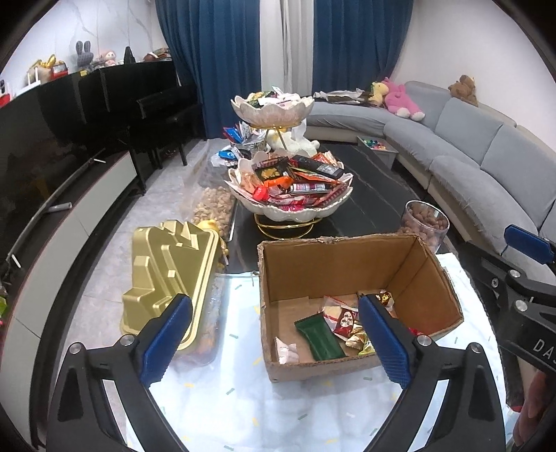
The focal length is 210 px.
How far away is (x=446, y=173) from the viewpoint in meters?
0.86

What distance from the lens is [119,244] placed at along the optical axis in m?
1.07

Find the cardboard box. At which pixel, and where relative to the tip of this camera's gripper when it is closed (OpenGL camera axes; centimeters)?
(333, 257), offset (7.9, 0.5, -15.3)

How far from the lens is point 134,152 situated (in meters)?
1.24

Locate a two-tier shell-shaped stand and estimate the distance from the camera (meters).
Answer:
[291,209], 0.416 meters

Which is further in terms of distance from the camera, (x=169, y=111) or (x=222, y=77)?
(x=222, y=77)

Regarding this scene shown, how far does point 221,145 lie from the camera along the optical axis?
2093mm

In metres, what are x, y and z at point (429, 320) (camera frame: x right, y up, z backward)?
(0.221, -0.120, -0.230)

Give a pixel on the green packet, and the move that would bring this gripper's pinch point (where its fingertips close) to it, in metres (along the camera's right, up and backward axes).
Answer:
[321, 336], offset (0.069, -0.116, -0.160)

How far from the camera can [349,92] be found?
5.770ft

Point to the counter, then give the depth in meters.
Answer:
(215, 400), 0.239 meters

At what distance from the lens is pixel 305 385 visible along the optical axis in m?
0.26

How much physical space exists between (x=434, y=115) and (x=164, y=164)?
272.9cm

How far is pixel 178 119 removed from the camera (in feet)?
4.87

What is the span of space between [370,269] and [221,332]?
0.26m

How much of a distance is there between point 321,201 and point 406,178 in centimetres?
146.5

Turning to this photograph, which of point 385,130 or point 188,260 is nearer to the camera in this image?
point 188,260

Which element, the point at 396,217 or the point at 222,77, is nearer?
the point at 396,217

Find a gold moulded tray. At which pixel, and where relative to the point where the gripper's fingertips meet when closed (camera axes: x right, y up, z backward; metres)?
(170, 275), offset (-0.130, -0.013, -0.109)

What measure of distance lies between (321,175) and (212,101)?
2.24 metres

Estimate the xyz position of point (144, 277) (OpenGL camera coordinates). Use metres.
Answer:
(-0.156, -0.049, -0.216)

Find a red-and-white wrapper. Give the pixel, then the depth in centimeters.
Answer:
(342, 316), 31.7 centimeters

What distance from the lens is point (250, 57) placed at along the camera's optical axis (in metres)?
1.67
